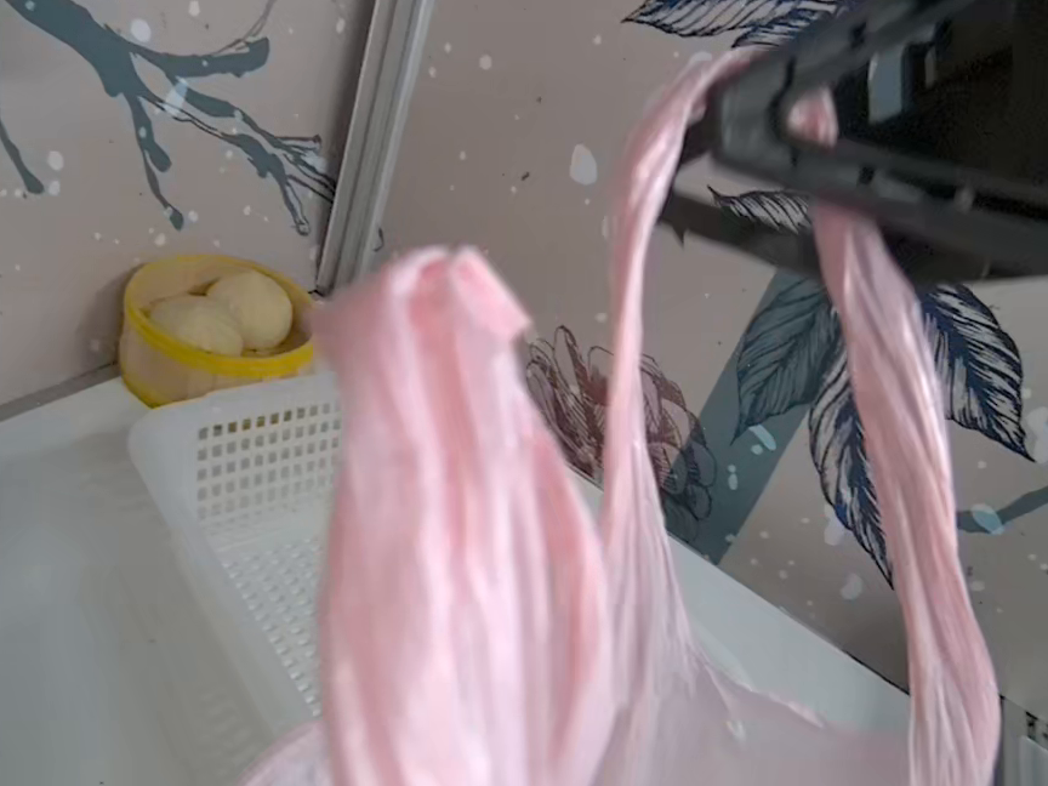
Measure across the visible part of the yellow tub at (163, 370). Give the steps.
Real size ≈ 17.0 cm
Edges: (119, 341), (311, 298)
Size in pixels = sqrt((311 - 119)^2 + (341 - 298)^2) = 197 px
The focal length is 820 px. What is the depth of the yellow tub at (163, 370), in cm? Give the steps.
Distance from the camera = focal length * real size / size in pixels = 820 * 17.0 / 197 = 70.8 cm
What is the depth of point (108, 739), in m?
0.45
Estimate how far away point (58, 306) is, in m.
0.67
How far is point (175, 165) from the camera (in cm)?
71.4
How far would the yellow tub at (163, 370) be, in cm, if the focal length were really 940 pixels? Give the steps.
Distance from the camera = focal length * real size / size in pixels = 940 * 17.0 / 197 = 81.1 cm
